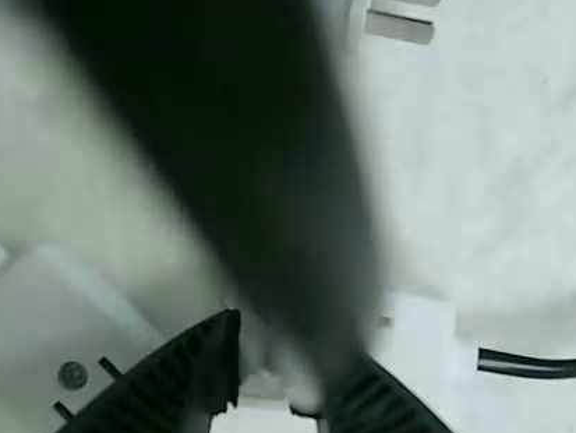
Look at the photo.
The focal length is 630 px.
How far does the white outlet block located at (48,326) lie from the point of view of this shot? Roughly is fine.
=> Maybe 0.12 m.
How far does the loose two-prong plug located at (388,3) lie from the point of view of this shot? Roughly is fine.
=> Maybe 0.13 m.
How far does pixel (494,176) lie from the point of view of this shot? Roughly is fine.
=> Maybe 0.13 m.
